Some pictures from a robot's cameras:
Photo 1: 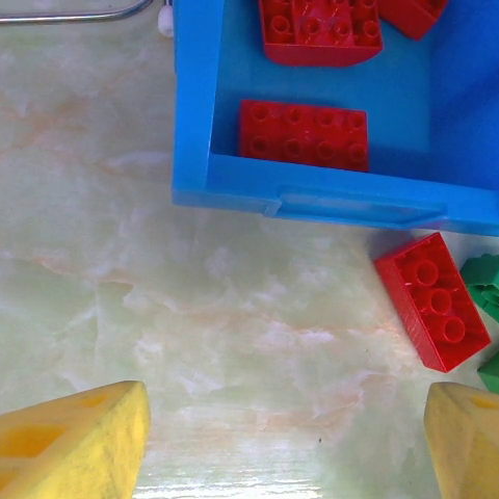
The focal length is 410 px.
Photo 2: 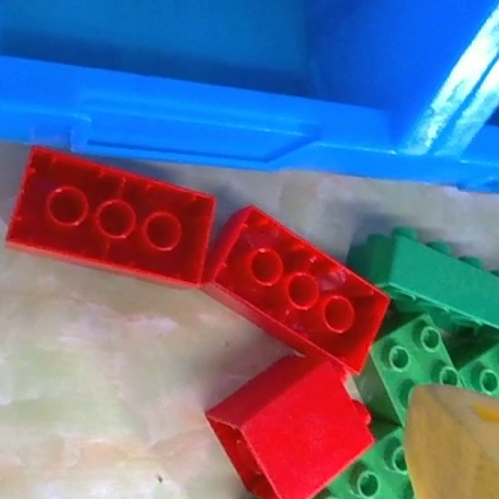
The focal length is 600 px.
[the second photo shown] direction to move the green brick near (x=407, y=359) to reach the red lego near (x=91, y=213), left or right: left
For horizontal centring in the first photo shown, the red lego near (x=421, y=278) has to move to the left.
